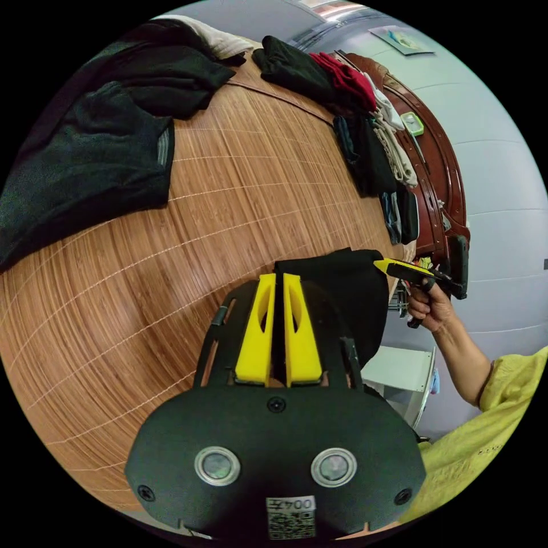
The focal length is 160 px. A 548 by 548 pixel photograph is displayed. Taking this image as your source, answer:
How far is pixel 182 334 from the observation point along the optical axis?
146 millimetres

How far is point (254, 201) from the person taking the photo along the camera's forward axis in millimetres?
210

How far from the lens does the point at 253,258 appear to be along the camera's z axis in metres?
0.204

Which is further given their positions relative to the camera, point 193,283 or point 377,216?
point 377,216

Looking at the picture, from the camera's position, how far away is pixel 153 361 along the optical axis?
123mm

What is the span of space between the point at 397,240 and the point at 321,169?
0.562 m

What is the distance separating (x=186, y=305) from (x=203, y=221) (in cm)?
9.4

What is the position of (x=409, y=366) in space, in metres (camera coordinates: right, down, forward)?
(0.984, 0.639, 0.833)

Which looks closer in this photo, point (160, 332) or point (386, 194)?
point (160, 332)

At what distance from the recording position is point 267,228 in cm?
22.0

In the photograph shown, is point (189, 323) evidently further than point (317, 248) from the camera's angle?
No

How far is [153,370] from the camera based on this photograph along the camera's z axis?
120 millimetres

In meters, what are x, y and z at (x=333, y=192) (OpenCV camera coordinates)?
(0.141, -0.212, 0.344)

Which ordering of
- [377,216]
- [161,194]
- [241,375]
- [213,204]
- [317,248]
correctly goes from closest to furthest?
[241,375], [161,194], [213,204], [317,248], [377,216]

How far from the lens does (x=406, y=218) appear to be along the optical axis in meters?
0.553

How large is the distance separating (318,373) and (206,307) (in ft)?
0.454

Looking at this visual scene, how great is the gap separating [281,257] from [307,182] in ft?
0.591

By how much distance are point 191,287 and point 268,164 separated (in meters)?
0.225

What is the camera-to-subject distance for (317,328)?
0.081 meters

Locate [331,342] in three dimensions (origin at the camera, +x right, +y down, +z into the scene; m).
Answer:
(0.028, 0.031, 0.073)

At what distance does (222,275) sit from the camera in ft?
0.583

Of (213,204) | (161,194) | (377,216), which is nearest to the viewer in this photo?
(161,194)

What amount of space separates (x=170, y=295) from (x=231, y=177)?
16.7 centimetres
